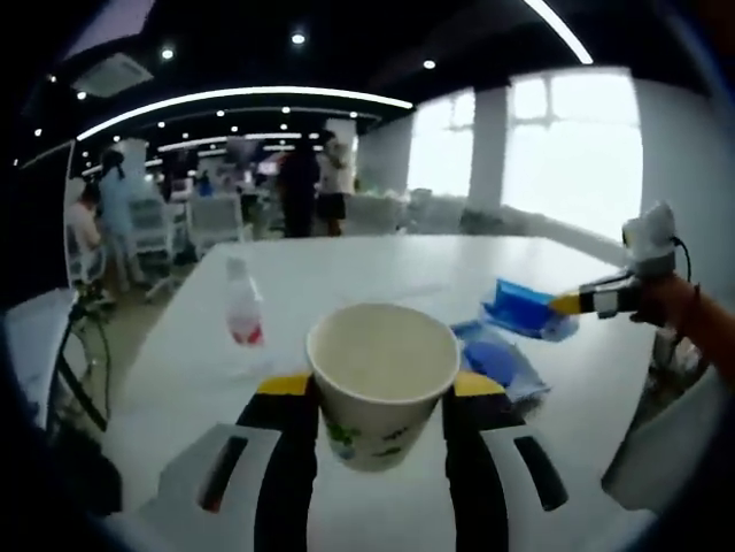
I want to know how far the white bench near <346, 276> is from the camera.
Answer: I'd say 0.67 m.
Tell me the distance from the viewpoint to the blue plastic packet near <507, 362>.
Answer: The blue plastic packet near <507, 362> sits about 0.34 m away.
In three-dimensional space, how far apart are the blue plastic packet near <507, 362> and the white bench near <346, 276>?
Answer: Around 0.47 m, point to point.
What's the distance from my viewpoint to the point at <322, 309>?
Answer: Maybe 0.50 m.
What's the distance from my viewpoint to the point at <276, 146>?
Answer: I'd say 5.18 m.
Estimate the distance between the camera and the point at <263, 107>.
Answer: The point at <263, 107> sits about 3.78 m away.
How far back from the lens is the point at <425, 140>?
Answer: Roughly 3.88 m.
